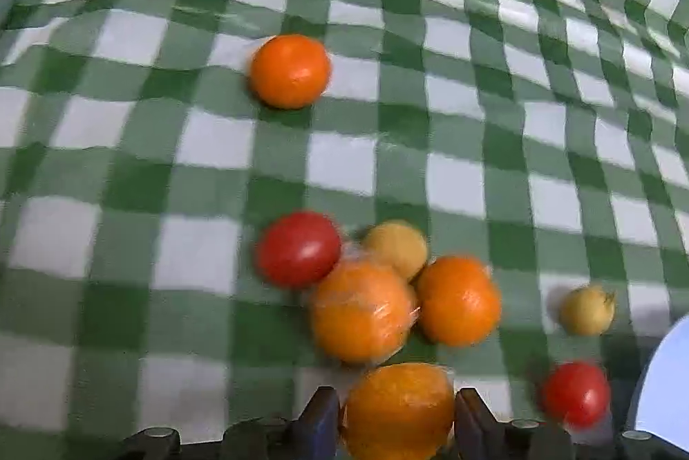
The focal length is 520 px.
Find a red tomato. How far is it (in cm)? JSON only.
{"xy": [300, 246], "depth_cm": 19.4}
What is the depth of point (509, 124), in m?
0.29
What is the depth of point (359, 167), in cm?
24.7
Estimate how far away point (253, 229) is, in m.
0.21
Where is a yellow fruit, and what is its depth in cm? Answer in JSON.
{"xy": [392, 243], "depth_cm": 21.5}
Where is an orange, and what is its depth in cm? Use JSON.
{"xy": [289, 71], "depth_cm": 22.6}
